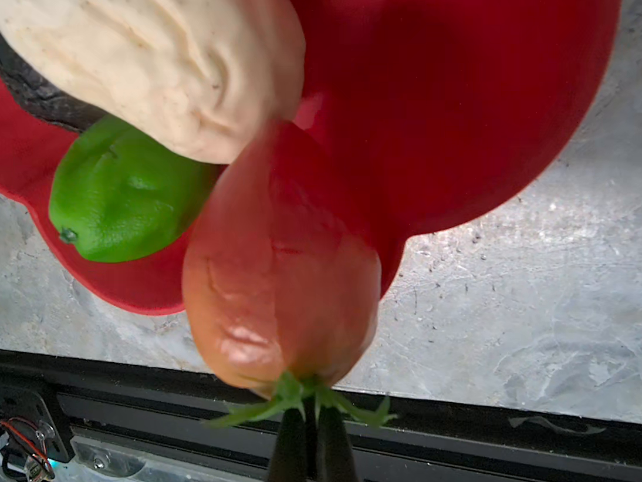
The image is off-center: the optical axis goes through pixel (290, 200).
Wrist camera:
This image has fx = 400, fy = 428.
Query: camera frame (x right, y down, z forward): where is the cream pear relative to the fingertip point, in cm?
Result: [-4.0, -8.9, 0.6]
